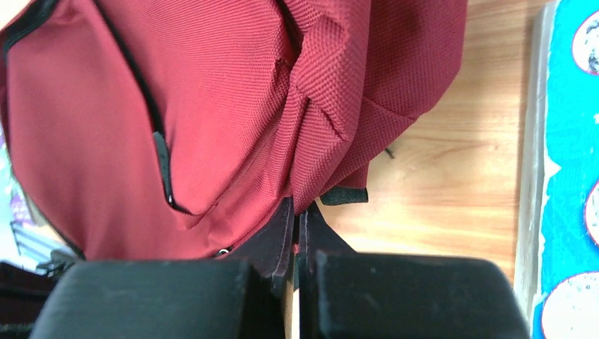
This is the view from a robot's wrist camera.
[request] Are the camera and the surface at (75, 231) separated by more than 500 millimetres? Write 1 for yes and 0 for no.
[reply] 0
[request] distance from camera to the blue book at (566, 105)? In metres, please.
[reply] Close to 0.137 metres.
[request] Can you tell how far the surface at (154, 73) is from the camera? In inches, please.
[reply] The depth is 8.6 inches.
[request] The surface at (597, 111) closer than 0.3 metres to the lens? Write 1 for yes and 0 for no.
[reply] 1
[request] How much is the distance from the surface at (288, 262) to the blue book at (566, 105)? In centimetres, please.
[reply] Estimated: 14.9 centimetres.
